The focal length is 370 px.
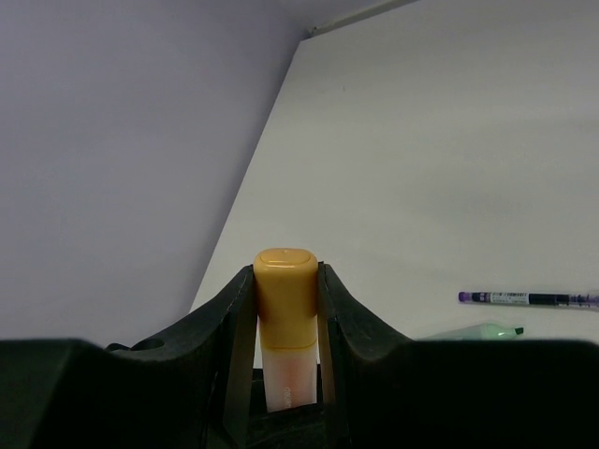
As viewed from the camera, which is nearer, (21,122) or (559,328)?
(559,328)

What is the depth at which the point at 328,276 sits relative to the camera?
0.129m

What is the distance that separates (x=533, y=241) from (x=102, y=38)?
60.7 cm

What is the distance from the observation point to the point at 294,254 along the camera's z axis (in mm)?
138

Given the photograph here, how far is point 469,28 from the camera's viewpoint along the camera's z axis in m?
0.454

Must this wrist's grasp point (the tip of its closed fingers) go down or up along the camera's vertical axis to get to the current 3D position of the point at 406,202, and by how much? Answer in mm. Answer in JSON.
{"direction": "up", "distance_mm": 47}

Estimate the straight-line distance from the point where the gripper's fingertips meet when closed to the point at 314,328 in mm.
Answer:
24

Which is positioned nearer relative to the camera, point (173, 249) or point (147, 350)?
point (147, 350)

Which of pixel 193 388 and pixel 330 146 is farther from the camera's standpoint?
pixel 330 146

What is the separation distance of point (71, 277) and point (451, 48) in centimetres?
62.4

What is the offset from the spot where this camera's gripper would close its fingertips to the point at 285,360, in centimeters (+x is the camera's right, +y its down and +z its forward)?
(-0.1, 3.6, 0.4)

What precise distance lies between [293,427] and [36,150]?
0.532 metres

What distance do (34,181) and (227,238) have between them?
296mm

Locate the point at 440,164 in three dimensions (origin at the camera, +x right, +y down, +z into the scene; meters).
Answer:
(0.154, -0.070, 0.410)

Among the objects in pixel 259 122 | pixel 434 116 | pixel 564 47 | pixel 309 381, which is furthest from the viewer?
pixel 259 122

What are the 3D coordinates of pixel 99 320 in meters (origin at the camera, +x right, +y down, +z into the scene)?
(-0.325, 0.150, 0.591)

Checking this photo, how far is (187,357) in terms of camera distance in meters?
0.062

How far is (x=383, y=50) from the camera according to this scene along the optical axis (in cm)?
55.5

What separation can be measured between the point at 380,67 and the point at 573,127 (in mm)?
290

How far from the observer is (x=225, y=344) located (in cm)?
8.2

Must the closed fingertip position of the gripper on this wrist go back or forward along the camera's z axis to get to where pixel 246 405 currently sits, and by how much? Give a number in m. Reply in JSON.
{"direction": "back", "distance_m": 0.042}

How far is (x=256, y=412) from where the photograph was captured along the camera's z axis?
6.52 inches

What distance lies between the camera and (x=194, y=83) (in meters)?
0.626

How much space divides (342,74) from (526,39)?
278 millimetres

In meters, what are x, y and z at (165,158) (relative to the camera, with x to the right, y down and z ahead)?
(-0.227, -0.115, 0.615)

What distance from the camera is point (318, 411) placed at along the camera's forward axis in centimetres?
16.9

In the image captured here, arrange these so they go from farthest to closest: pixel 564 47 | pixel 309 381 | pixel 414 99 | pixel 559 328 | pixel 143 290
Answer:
pixel 143 290, pixel 414 99, pixel 564 47, pixel 559 328, pixel 309 381
